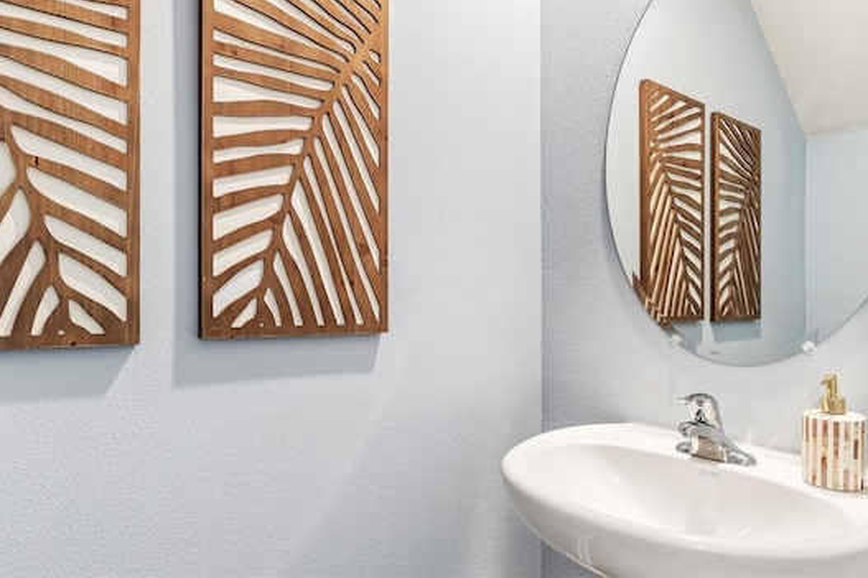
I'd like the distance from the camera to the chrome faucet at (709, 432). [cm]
Looks like 142.4 cm.
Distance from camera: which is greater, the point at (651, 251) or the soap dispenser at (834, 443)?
The farther one is the point at (651, 251).
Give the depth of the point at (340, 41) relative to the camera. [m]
1.514 m.
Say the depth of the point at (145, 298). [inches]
About 52.7 in from the camera.
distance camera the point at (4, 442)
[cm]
The camera is 123.4 cm from the point at (4, 442).
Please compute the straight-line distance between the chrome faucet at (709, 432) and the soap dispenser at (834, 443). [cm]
I'd say 20.1 cm.
